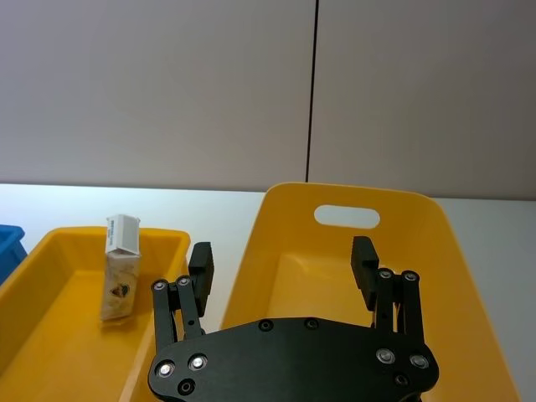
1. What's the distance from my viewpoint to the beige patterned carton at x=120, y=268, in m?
0.333
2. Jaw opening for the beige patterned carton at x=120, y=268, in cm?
3.0
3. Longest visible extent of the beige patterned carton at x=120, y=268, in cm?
12.0
